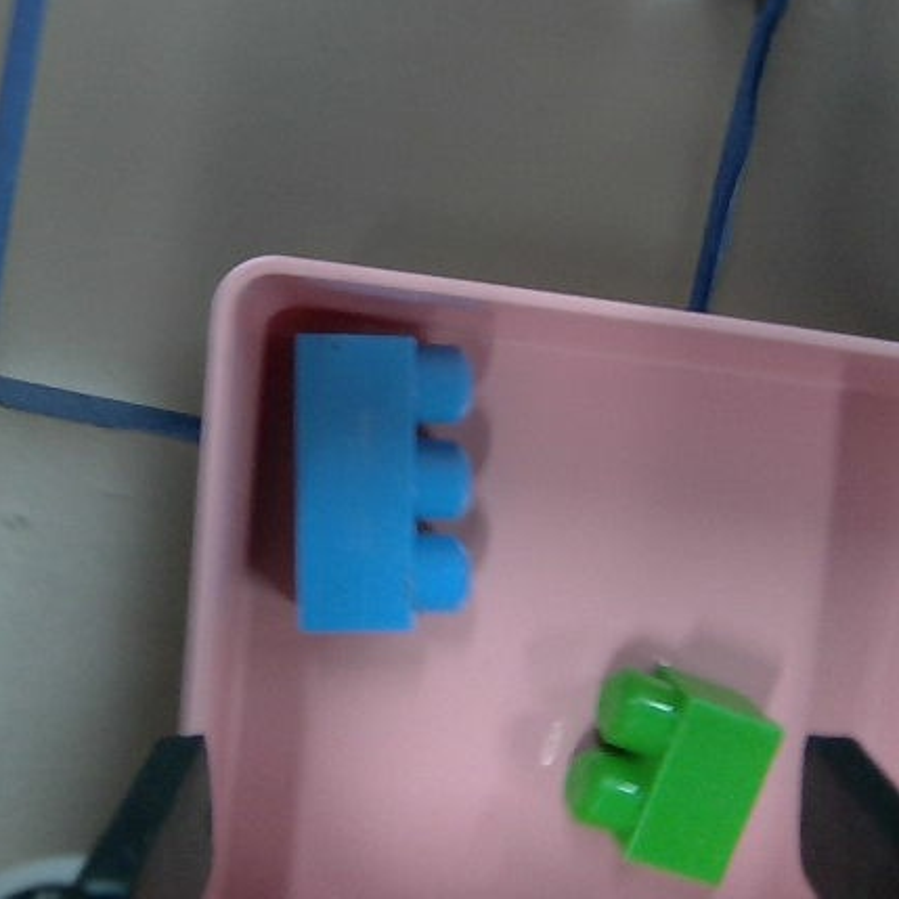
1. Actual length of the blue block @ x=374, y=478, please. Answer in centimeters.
9.5 centimeters
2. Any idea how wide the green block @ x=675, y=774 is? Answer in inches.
2.2 inches
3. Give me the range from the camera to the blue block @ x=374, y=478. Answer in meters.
0.310 meters
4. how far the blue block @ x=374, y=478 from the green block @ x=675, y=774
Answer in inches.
5.7 inches
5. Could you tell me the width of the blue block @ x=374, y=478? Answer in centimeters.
5.7 centimeters
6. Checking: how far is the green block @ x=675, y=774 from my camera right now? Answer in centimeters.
33.0 centimeters
